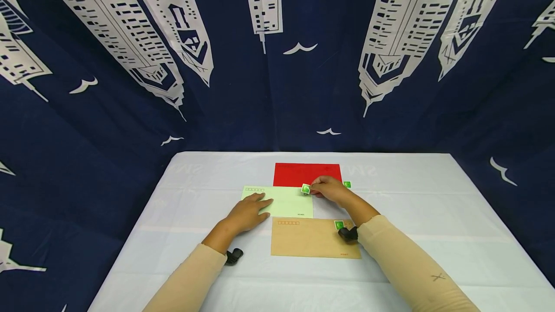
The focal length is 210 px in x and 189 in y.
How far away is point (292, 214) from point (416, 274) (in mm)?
309

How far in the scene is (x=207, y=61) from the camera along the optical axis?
0.472m

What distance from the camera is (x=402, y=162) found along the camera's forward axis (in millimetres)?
703

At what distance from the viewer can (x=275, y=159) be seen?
0.746 m

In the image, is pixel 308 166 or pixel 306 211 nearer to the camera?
pixel 306 211

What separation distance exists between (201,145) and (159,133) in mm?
143

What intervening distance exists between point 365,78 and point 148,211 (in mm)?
740

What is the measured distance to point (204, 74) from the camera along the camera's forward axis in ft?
1.633

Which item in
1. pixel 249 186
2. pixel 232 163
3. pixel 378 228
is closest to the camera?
pixel 378 228

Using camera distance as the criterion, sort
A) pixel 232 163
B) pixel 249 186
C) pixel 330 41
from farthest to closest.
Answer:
pixel 232 163 > pixel 249 186 > pixel 330 41

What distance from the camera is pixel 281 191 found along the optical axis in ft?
2.134

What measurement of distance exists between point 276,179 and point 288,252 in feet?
0.813

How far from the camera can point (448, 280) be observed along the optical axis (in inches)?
12.80

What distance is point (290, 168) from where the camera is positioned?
0.713 metres

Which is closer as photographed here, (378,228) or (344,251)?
(378,228)

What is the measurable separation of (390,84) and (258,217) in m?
0.499

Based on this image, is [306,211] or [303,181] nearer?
[306,211]

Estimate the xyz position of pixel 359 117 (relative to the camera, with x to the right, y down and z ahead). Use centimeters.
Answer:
(26.8, -13.2, 63.1)

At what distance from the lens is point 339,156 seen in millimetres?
754

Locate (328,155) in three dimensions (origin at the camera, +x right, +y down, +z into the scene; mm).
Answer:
(208, -4, 758)

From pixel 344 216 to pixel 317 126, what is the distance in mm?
317

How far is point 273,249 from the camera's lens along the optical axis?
52.5 centimetres

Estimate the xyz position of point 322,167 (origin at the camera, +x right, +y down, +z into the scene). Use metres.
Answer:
(0.173, 0.041, 0.709)
